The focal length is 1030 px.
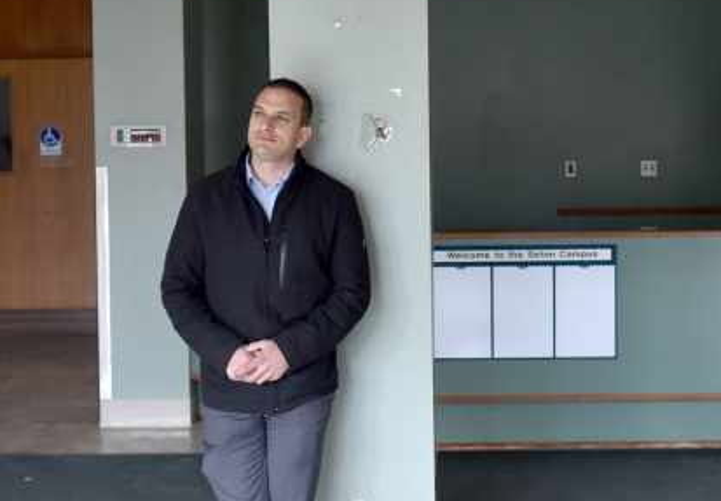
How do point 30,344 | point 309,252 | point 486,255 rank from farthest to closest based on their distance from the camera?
1. point 30,344
2. point 486,255
3. point 309,252

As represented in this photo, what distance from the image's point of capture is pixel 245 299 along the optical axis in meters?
2.98

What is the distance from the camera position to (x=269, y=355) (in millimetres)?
2915

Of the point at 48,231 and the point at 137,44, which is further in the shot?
the point at 48,231

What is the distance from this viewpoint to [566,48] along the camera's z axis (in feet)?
25.9

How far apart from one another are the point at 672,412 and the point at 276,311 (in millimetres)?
3103

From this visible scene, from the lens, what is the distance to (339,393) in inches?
129

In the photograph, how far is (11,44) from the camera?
27.6 ft

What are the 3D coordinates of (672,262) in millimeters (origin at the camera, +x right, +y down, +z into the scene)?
(1608, 62, 5208)

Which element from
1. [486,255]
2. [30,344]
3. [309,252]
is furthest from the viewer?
[30,344]

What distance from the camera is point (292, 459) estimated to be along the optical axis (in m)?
3.03

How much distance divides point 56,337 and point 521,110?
4.11 metres

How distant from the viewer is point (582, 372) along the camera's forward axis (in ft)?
17.3

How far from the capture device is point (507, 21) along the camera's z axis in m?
7.93

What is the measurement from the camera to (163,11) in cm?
585

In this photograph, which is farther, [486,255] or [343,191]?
[486,255]

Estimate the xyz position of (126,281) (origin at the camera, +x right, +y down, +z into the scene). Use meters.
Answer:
(-1.33, 0.17, 6.09)

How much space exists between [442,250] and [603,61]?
3.45 metres

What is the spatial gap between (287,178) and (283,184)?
0.06 ft

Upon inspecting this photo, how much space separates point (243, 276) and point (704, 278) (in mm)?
3071

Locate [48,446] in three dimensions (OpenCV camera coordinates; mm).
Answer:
(-1630, 1013, 5720)

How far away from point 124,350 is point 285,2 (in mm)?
3412
